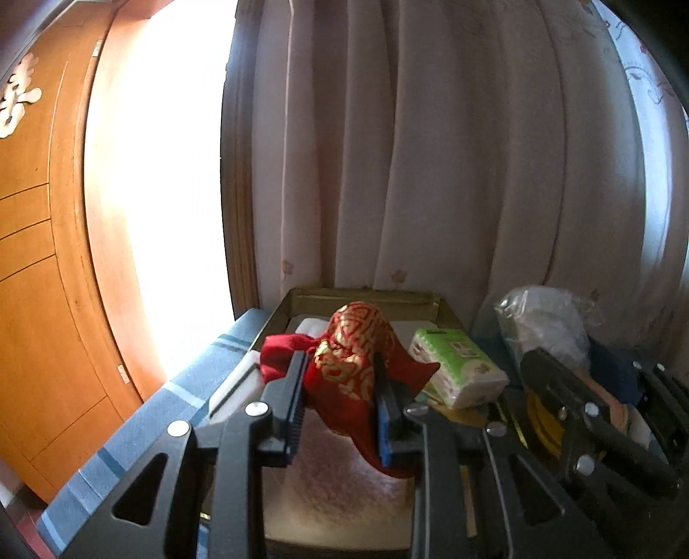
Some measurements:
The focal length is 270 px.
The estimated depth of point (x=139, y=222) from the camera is 73 cm.
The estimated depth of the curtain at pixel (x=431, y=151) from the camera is 22 cm.
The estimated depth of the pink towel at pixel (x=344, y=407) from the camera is 9 cm.
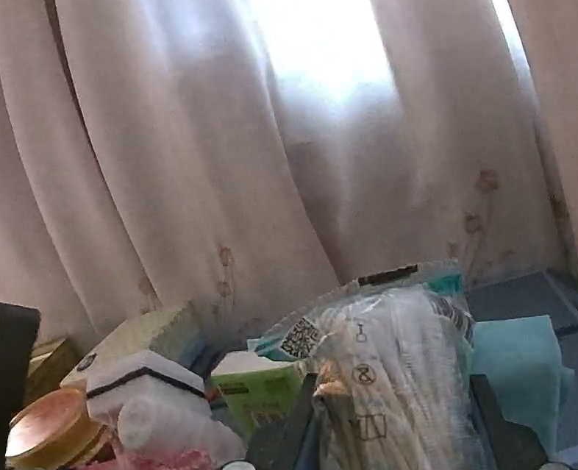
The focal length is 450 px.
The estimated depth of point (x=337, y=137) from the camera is 35 cm.
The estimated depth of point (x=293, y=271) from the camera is 39 cm.
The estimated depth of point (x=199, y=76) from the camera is 35 cm.
